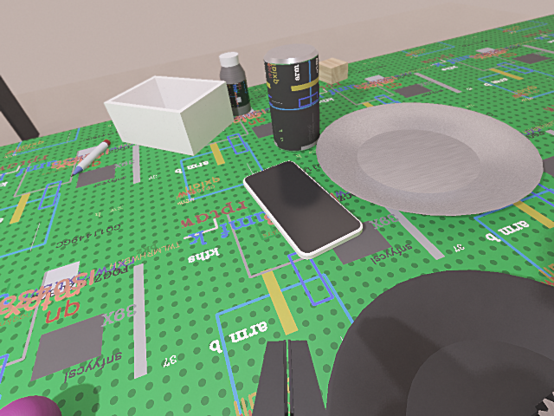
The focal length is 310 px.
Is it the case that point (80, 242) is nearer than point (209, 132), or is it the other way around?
point (80, 242)

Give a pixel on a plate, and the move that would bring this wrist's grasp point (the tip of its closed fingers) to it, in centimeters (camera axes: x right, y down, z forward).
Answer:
(429,159), offset (18.1, -12.1, 24.2)

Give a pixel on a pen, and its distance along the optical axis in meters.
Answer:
(92, 157), 0.468 meters

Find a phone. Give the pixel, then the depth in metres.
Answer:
(302, 210), 0.331 metres

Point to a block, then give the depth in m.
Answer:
(332,70), 0.583 m

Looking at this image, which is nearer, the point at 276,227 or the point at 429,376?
the point at 429,376

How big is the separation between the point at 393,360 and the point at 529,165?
268 mm

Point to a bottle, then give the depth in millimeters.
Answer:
(235, 83), 502 millimeters

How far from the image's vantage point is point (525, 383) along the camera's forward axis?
0.196 m

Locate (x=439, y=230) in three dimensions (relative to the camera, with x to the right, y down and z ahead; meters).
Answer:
(0.155, 0.022, 0.300)

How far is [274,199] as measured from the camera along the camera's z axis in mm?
348

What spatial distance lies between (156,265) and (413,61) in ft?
2.080

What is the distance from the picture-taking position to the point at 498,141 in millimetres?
378

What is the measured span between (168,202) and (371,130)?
0.951 ft

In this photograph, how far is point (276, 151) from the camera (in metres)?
0.440

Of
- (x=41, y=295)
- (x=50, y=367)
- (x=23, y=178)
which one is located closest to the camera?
(x=50, y=367)

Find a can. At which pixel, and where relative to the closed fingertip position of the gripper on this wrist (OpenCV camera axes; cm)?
(293, 95), offset (1.6, -19.6, 23.6)

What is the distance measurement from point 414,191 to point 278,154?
18.3 cm

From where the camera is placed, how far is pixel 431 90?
532mm

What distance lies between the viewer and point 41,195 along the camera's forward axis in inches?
16.53

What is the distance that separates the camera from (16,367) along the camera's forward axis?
243 mm

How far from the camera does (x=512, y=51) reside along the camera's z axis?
62.5cm

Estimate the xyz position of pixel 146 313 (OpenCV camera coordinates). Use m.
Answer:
(-0.111, 0.090, 0.267)
